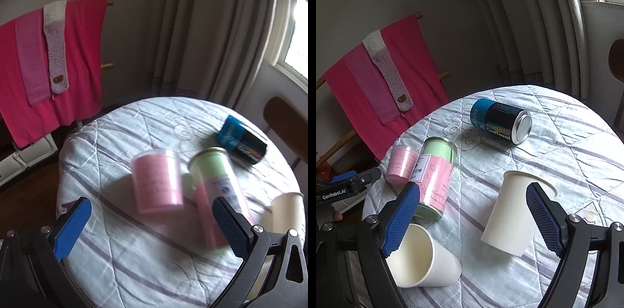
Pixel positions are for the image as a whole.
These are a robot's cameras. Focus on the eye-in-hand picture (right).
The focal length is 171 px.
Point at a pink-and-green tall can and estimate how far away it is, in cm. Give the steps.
Location: (435, 177)
Opposite edges: (411, 173), (450, 182)
Size in the image = √((450 − 411)² + (182 − 173)²) = 40 px
Physical size ≈ 6.2 cm
Depth = focal length × physical size ÷ size in the image = 171 × 6.2 ÷ 40 = 26.5 cm
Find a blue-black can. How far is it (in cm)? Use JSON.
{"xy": [499, 121], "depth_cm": 28.8}
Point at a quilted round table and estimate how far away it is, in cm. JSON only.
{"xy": [571, 150], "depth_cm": 24.6}
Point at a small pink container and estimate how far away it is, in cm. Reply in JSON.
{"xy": [400, 163], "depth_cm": 30.2}
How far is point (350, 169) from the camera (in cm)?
108.9
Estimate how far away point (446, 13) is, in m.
1.050
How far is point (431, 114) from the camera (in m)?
0.505
